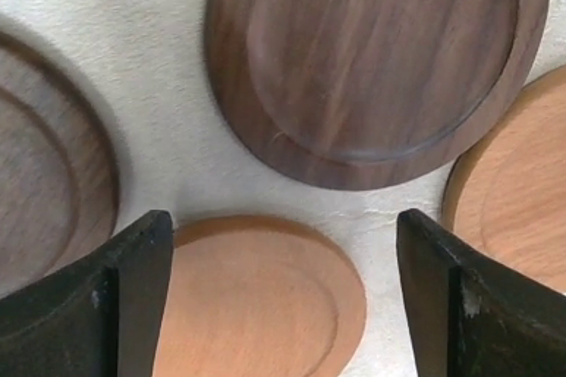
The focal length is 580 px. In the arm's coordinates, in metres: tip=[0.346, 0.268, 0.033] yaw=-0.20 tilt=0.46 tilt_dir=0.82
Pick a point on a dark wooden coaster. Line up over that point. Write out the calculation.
Dark wooden coaster: pixel (377, 5)
Going straight down, the gripper lands at: (269, 186)
Offset right in the image: about 0.026 m
Offset up in the image: about 0.051 m
Image right, in the arm's axes = (cos(yaw), sin(yaw)) = (cos(-0.20), sin(-0.20)) = (0.980, -0.199)
Image up, in the arm's axes = (-sin(yaw), cos(yaw)) = (0.199, 0.980)
Move = offset right * image right + offset up * image up = 0.026 * (0.980, -0.199) + 0.051 * (0.199, 0.980) = (0.036, 0.045) m
Goal = tip + move = (0.346, 0.268) + (0.036, 0.045) = (0.382, 0.313) m
Distance to move = sqrt(0.036^2 + 0.045^2) = 0.058 m
Lined up to begin with (within 0.02 m)? 0.058 >= 0.02, so no
